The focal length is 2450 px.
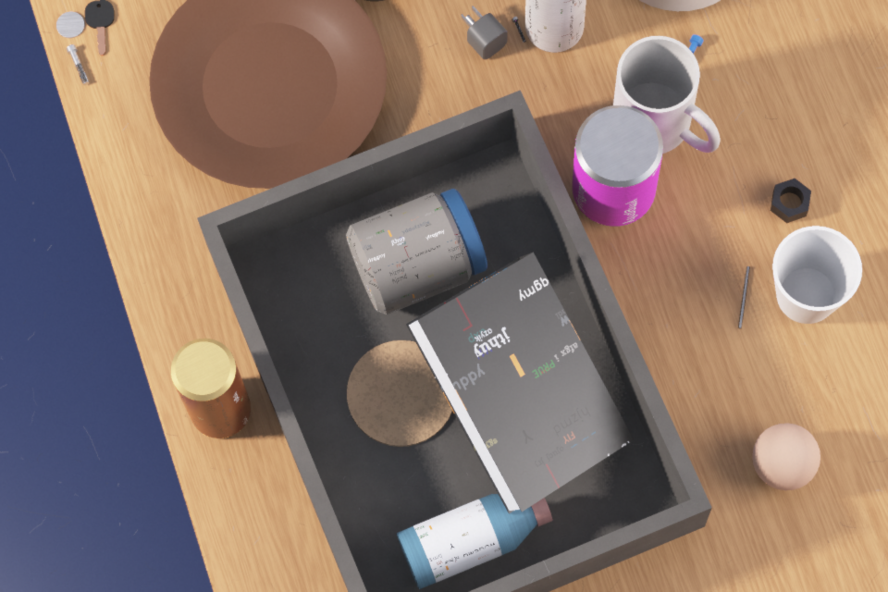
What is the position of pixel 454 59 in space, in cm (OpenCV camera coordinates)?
(1.0, -21.3, 221.2)

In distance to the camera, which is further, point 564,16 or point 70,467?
point 70,467

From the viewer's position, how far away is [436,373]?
2022 millimetres

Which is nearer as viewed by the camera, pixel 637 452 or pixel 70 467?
pixel 637 452

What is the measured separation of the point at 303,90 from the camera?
220.2cm

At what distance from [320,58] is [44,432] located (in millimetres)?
921

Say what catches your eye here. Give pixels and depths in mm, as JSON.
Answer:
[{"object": "jar", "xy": [416, 250], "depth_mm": 2070}, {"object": "cup", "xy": [815, 273], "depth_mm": 2140}]

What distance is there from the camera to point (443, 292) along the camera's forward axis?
7.032ft

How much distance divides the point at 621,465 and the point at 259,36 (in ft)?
1.68

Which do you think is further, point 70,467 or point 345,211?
point 70,467

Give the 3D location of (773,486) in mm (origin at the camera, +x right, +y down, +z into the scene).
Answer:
(277, 160, 2058)

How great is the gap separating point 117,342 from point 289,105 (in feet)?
2.85

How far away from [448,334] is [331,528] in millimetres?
186

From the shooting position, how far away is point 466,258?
6.838ft

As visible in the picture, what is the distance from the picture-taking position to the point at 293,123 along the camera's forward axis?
2192mm

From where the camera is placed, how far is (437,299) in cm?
214.2

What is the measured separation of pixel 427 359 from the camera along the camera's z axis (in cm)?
202.2

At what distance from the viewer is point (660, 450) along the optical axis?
2.06m
